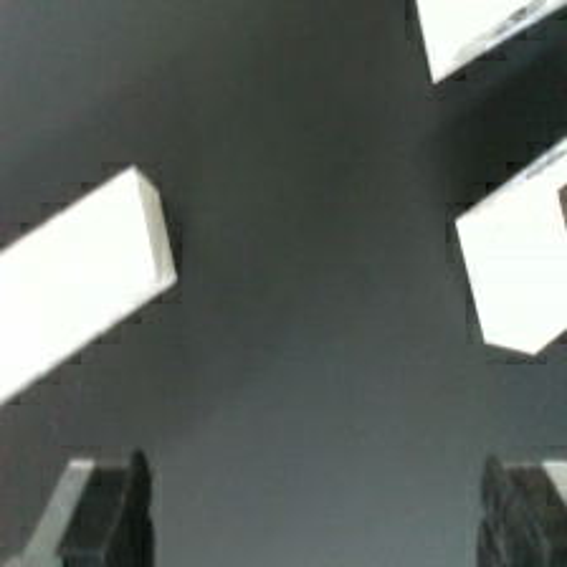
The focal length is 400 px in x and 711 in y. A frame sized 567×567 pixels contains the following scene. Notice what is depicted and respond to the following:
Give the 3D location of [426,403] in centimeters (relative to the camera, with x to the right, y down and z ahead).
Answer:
(5.6, 2.9, 16.3)

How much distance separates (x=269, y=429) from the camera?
15.9 cm

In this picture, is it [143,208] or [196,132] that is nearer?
[143,208]

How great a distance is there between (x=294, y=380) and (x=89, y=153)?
95 millimetres

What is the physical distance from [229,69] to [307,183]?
0.040 m

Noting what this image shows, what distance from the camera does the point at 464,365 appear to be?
0.164 metres

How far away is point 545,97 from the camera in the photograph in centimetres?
16.8

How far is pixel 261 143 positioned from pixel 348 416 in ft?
0.233

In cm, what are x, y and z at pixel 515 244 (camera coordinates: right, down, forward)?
(7.7, -0.7, 13.6)

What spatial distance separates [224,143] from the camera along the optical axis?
15.9 cm

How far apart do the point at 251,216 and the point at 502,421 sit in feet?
0.370

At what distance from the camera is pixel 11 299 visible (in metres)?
0.124

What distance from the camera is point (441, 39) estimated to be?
15.3 centimetres

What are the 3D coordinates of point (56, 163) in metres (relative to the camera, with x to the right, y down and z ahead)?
(-0.089, -0.025, 0.155)

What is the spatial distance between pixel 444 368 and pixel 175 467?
0.360ft

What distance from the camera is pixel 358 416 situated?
0.161 meters

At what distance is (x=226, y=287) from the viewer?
0.159m

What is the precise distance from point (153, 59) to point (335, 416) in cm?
10.8

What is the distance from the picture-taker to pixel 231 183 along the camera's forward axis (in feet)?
0.523

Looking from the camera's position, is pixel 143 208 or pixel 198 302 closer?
pixel 143 208
